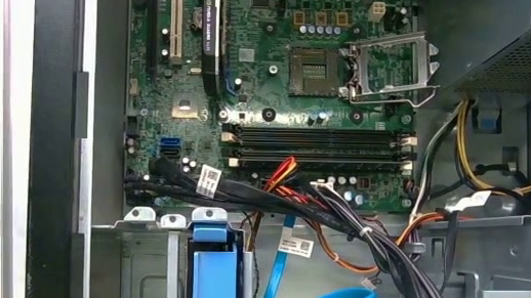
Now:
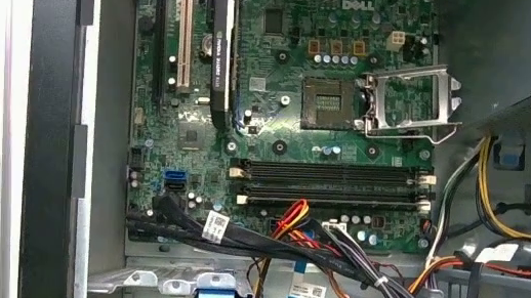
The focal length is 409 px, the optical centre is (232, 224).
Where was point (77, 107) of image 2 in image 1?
[79, 54]
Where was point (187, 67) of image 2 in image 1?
[179, 38]
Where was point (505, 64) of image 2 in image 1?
[477, 24]
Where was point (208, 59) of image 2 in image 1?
[199, 32]
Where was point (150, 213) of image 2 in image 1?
[146, 178]
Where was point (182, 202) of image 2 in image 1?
[177, 166]
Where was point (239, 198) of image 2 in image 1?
[231, 160]
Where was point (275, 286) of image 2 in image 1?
[266, 249]
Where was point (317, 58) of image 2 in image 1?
[302, 29]
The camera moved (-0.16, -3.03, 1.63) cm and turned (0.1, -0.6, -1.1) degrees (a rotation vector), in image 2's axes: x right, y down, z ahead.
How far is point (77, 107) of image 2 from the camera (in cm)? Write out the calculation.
In image 1: (79, 54)
Lens distortion: small
With the camera's turn undone = (79, 54) rotated by (-0.1, 0.6, 1.1) degrees = (87, 53)
Parallax in y = 53 − 107 = -54 px
Pixels from centre = 53 − 224 = -171 px
Depth = (focal length × move down − pixels from centre × move ahead) / parallax = (409 × (-3.03) − (-171) × 1.63) / (-54) = (-1239.27 − (-278.73)) / (-54) = -960.54 / (-54) = 17.8 cm
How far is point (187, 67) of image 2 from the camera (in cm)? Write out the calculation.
In image 1: (179, 38)
Lens distortion: small
With the camera's turn undone = (179, 38) rotated by (-0.1, 0.6, 1.1) degrees = (187, 38)
Parallax in y = 38 − 67 = -29 px
Pixels from centre = 38 − 224 = -186 px
Depth = (focal length × move down − pixels from centre × move ahead) / parallax = (409 × (-3.03) − (-186) × 1.63) / (-29) = (-1239.27 − (-303.18)) / (-29) = -936.09 / (-29) = 32.3 cm
